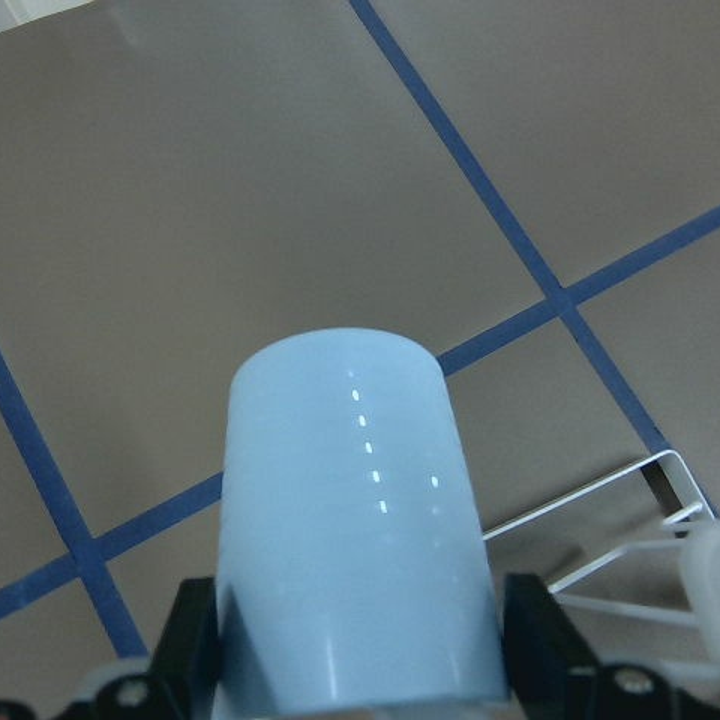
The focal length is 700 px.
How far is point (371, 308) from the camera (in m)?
0.32
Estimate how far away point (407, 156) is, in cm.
34.1
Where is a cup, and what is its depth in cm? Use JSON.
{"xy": [350, 509], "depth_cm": 13.9}
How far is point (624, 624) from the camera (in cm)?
28.7
